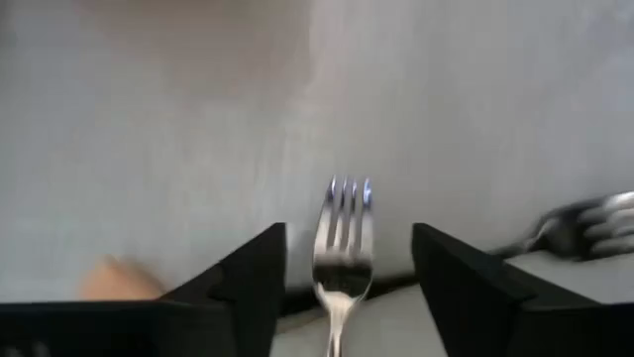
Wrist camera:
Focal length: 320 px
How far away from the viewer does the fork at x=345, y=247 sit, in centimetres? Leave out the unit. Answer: 13.2
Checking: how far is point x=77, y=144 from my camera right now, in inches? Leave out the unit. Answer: 6.4
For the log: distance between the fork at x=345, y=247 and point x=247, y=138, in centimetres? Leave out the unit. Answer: 7.1
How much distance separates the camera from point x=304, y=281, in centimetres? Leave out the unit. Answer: 14.1
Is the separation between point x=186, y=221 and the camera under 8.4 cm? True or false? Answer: False
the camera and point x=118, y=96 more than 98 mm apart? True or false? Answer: True
